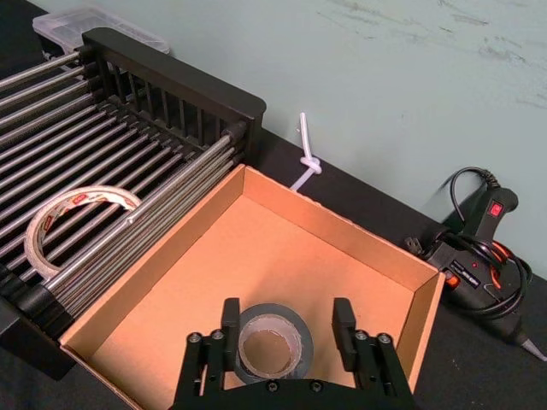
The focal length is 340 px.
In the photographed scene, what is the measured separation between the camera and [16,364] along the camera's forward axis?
22.5 centimetres

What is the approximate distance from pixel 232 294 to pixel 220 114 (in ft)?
0.515

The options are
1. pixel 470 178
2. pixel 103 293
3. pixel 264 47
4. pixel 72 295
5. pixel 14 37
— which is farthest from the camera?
pixel 14 37

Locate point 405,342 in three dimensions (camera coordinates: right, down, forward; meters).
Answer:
(0.099, 0.101, 0.254)

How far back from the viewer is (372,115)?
33.3 cm

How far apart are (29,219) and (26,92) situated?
0.124 meters

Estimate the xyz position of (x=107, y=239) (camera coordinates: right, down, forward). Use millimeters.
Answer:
(-104, 18, 206)

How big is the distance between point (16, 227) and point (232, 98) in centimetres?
21.1

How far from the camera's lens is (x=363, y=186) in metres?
0.376

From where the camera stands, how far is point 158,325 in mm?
252

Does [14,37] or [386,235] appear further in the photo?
[14,37]

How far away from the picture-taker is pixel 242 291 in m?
0.277

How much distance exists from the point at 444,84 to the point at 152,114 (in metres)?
0.287

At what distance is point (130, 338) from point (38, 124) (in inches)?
9.54

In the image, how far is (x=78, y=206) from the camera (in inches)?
11.90

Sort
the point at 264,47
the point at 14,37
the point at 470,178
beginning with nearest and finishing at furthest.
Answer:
the point at 470,178 → the point at 264,47 → the point at 14,37

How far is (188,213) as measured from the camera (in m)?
0.271

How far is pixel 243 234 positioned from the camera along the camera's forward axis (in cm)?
31.3

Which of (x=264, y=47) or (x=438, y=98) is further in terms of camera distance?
(x=264, y=47)

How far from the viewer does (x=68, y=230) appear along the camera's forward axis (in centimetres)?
28.4

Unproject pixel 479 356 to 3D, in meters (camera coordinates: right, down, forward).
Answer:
(0.165, 0.119, 0.270)

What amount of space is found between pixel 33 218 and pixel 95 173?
0.234 feet
